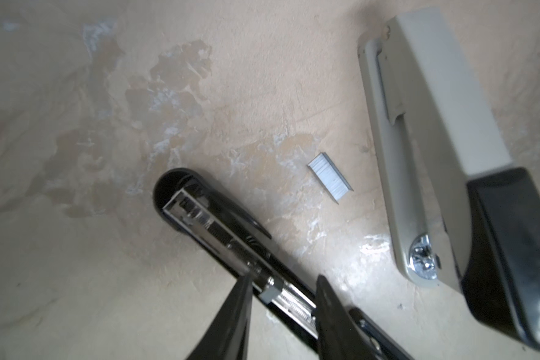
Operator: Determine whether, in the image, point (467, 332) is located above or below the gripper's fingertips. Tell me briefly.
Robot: Point (467, 332) appears below the gripper's fingertips in the image.
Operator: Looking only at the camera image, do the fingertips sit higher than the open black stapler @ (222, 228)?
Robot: Nope.
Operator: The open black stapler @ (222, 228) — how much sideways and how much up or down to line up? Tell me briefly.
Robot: Shift it 1.2 inches left and 0.4 inches up.
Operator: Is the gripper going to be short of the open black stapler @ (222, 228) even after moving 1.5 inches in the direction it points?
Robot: Nope.
